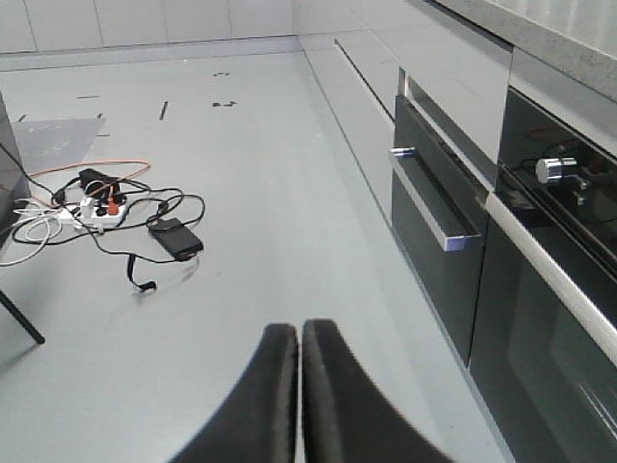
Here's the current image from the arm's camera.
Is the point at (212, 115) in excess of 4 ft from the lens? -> Yes.
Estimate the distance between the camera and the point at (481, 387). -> About 3.8 ft.
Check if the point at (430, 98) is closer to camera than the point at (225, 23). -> Yes.
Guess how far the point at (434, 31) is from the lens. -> About 3.8 ft.
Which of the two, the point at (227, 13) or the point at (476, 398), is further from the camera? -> The point at (227, 13).
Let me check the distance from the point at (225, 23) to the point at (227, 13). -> About 0.2 ft.
